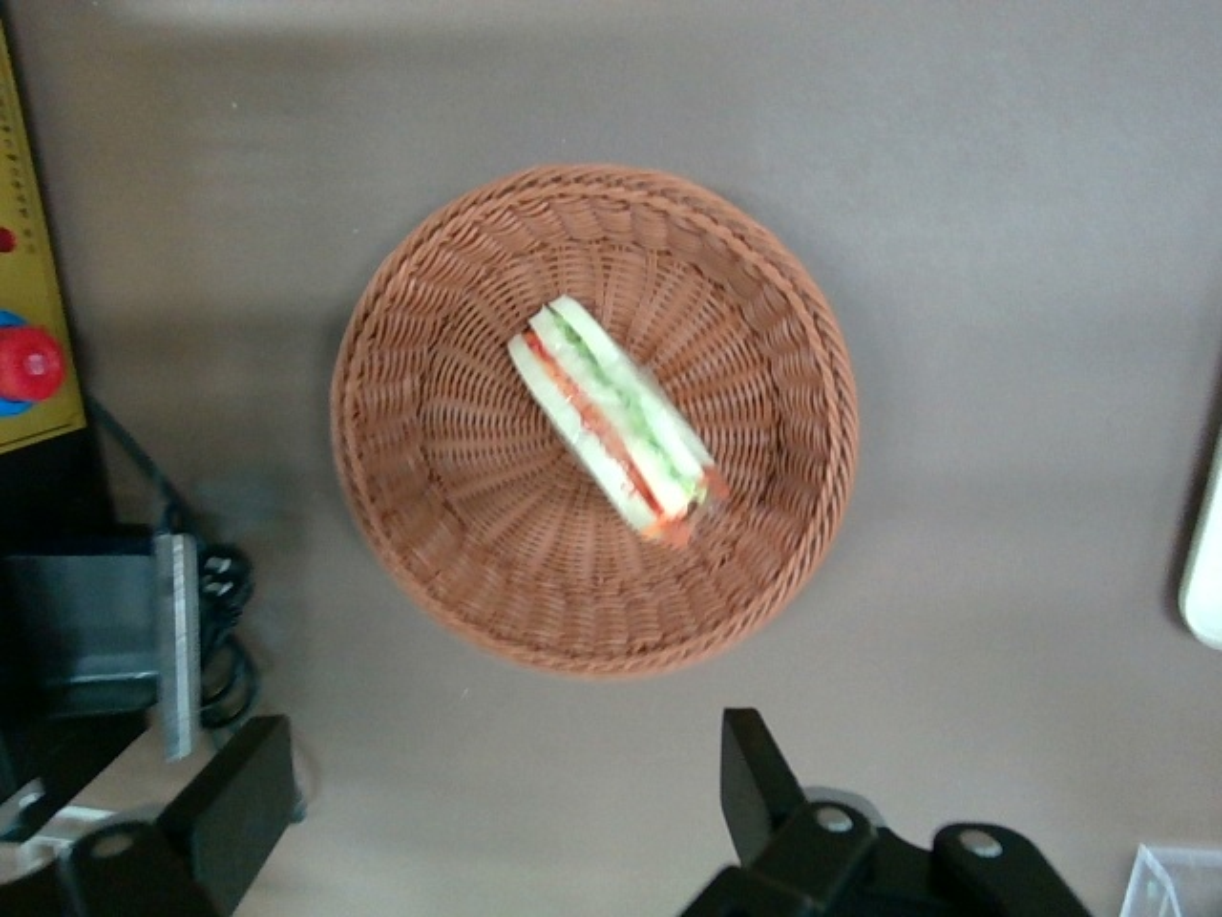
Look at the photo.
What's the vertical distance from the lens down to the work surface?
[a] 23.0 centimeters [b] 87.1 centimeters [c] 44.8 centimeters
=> c
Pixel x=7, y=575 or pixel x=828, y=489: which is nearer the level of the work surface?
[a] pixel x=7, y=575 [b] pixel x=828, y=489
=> b
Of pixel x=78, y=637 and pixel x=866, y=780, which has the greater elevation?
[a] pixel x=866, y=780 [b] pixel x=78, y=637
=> b
